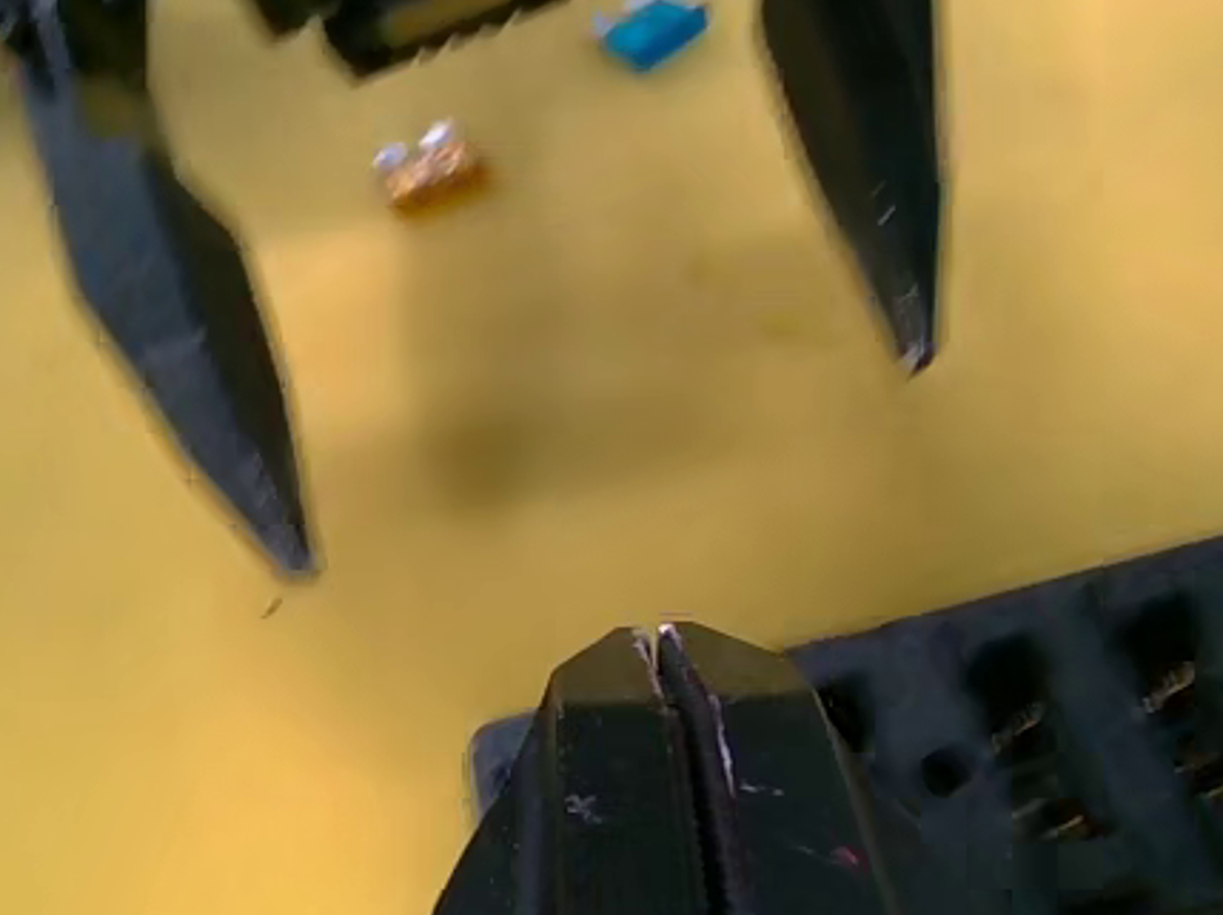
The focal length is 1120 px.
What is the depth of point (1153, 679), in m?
0.107
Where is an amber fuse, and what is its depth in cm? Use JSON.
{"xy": [426, 166], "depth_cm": 20.1}
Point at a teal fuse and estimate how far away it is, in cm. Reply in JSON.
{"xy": [651, 27], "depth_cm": 21.0}
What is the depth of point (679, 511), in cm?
15.8
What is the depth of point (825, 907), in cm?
6.2
